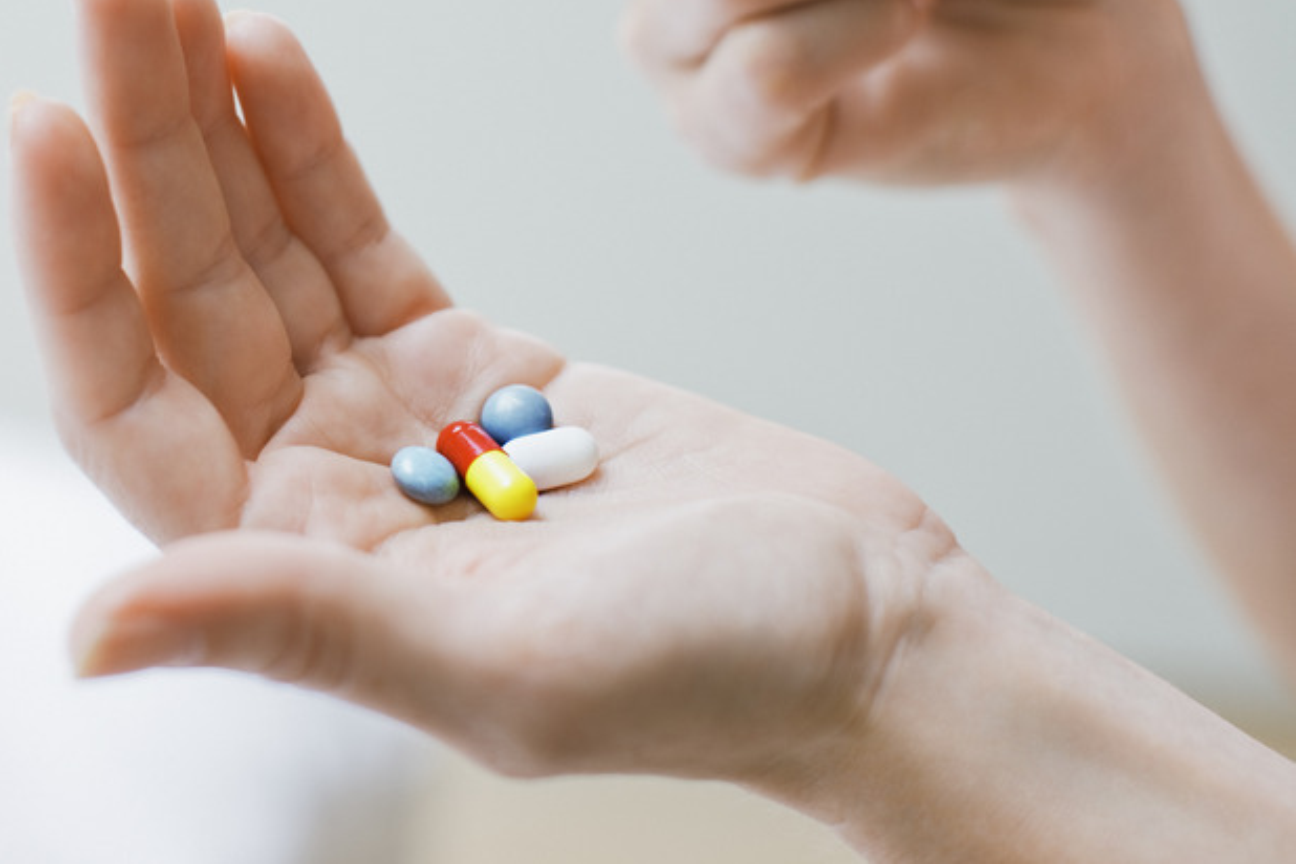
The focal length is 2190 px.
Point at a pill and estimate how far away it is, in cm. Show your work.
Position in the image: (487, 470)
Edge pixels: (447, 426), (527, 516)
Apparent size = sqrt((527 - 447)^2 + (516 - 426)^2) = 120 px
True size: about 1.8 cm
Distance from the camera = focal length * true size / apparent size = 2190 * 1.8 / 120 = 32.9 cm
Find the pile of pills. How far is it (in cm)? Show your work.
Position in the image: (500, 456)
Edge pixels: (393, 477), (592, 439)
Apparent size = sqrt((592 - 393)^2 + (477 - 439)^2) = 203 px
True size: about 3.1 cm
Distance from the camera = focal length * true size / apparent size = 2190 * 3.1 / 203 = 33.4 cm
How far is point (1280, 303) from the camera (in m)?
0.428
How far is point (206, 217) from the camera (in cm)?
31.6
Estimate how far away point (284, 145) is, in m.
0.337
